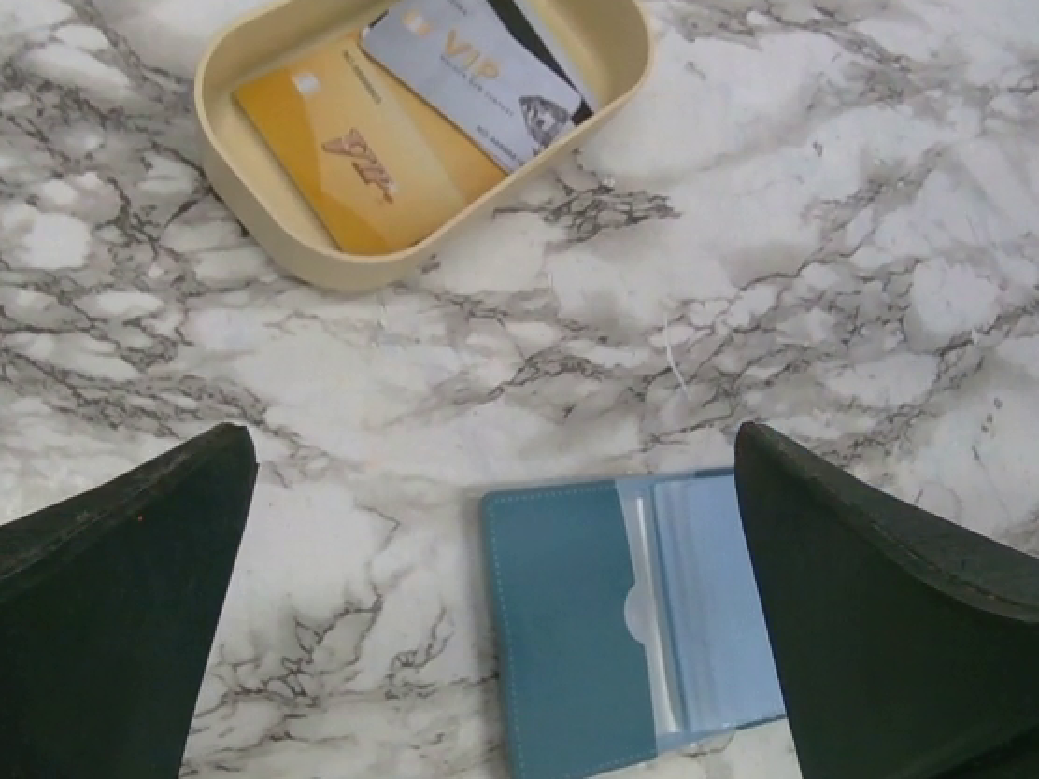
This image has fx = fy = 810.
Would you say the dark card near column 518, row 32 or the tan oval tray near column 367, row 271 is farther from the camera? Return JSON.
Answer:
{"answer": "dark card"}
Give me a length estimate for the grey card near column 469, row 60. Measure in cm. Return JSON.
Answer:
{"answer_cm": 8.7}
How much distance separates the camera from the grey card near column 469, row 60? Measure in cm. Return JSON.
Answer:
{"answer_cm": 34.4}
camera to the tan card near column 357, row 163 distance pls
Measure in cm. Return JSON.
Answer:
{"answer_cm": 31.6}
